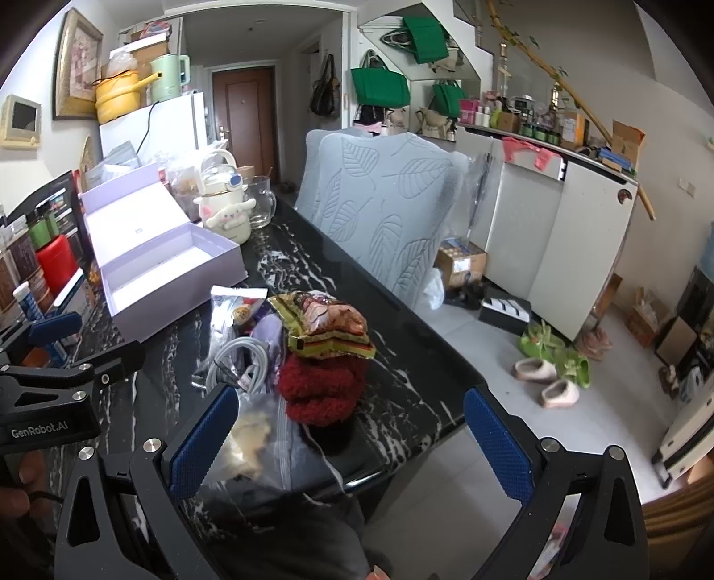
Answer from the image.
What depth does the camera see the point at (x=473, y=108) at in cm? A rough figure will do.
128 centimetres.

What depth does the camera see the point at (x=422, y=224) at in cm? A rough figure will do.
44 centimetres.

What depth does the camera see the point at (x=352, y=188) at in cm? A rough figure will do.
60 centimetres.

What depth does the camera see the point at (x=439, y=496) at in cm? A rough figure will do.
74 centimetres.

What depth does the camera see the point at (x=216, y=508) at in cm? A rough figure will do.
16 centimetres.

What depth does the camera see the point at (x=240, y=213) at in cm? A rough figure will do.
45 centimetres.

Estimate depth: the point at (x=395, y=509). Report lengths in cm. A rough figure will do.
71 centimetres.

